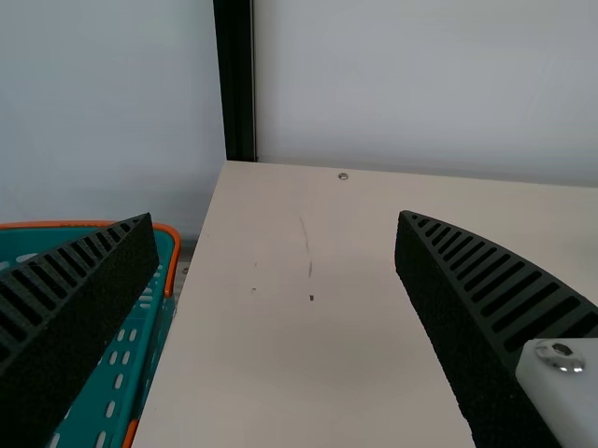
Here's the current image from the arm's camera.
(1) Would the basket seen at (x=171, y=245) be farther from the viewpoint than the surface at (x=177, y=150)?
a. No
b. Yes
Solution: a. No
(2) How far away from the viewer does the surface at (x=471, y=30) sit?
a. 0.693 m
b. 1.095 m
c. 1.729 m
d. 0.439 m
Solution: d. 0.439 m
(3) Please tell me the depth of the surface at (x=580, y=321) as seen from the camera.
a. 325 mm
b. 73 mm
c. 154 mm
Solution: b. 73 mm
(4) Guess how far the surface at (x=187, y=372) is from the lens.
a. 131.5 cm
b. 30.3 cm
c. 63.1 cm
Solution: b. 30.3 cm
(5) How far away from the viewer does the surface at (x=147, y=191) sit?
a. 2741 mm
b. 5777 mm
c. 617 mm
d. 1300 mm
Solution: c. 617 mm
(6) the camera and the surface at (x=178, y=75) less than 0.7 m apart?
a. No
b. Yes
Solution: b. Yes
